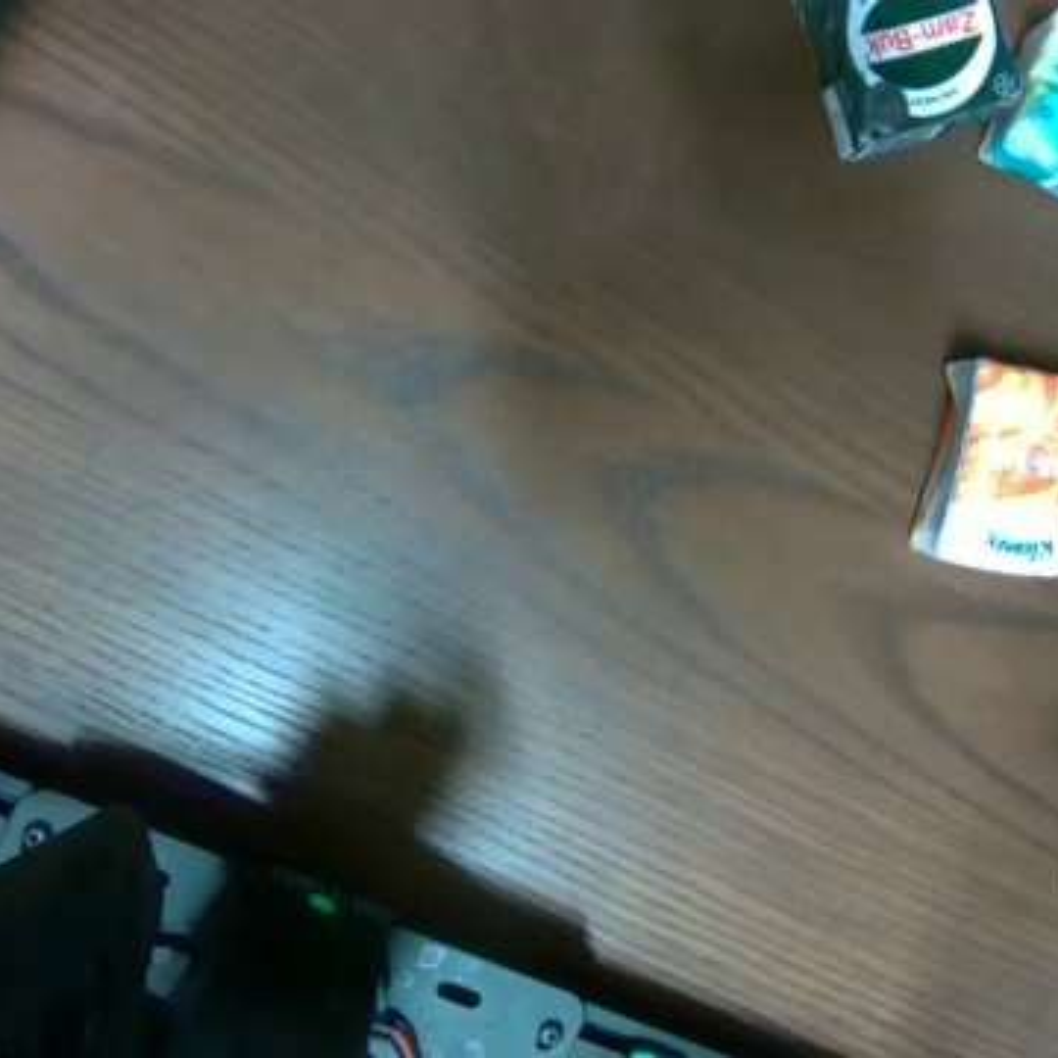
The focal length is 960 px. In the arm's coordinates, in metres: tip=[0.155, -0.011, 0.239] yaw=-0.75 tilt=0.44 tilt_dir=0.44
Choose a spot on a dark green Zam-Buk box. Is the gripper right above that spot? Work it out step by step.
Dark green Zam-Buk box: pixel (912, 57)
Going straight down, the gripper lands at: (485, 587)
Gap right in the image ≈ 0.144 m
Gap up in the image ≈ 0.186 m
Image right, in the arm's axes = (cos(yaw), sin(yaw)) = (cos(-0.75), sin(-0.75)) = (0.732, -0.682)
Image up, in the arm's axes = (-sin(yaw), cos(yaw)) = (0.682, 0.732)
Move = gap right · image right + gap up · image up = 0.144 · (0.732, -0.682) + 0.186 · (0.682, 0.732) = (0.232, 0.038) m
Goal = tip + move = (0.155, -0.011) + (0.232, 0.038) = (0.387, 0.027) m
Length of the move = √(0.232² + 0.038²) = 0.235 m
Lined up (within 0.02 m)? 0.235 ≥ 0.02, so no
